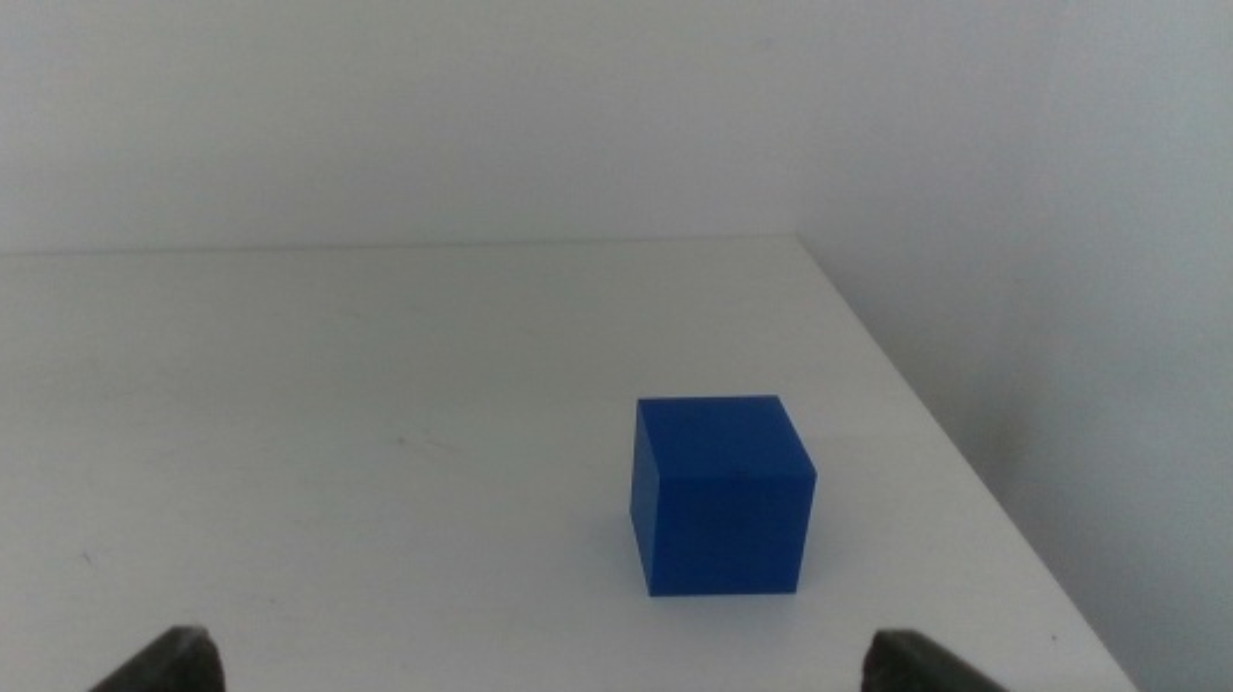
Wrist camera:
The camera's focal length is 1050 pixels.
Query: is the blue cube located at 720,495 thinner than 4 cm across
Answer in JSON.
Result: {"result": false}
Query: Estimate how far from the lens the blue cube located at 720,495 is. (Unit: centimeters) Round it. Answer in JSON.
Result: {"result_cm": 34}
